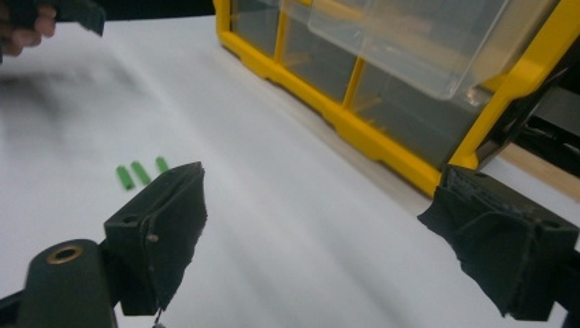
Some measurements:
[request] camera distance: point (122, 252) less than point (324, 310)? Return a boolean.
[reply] True
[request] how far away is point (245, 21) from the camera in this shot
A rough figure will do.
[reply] 41cm
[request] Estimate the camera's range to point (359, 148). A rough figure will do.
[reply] 31cm
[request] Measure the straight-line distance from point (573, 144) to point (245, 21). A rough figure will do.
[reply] 164cm
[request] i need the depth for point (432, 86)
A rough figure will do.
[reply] 17cm
